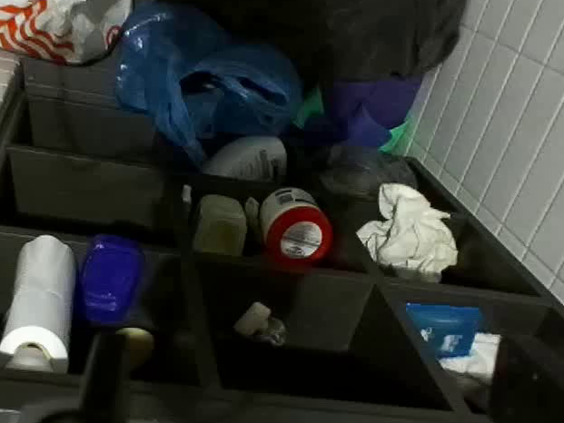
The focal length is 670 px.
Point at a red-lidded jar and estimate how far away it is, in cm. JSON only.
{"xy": [297, 230], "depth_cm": 97.3}
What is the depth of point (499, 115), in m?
1.09
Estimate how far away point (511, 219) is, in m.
1.03
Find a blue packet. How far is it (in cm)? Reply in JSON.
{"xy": [444, 327], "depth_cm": 85.1}
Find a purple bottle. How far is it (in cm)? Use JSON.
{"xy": [112, 280], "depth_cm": 77.4}
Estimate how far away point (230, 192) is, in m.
1.04
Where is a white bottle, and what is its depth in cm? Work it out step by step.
Position in the image: (41, 298)
Edge pixels: (12, 300), (72, 305)
Size in pixels = √((72 − 12)² + (305 − 300)²) = 60 px
True size ≈ 6.1 cm
Depth = focal length × true size ÷ size in pixels = 670 × 6.1 ÷ 60 = 68.1 cm
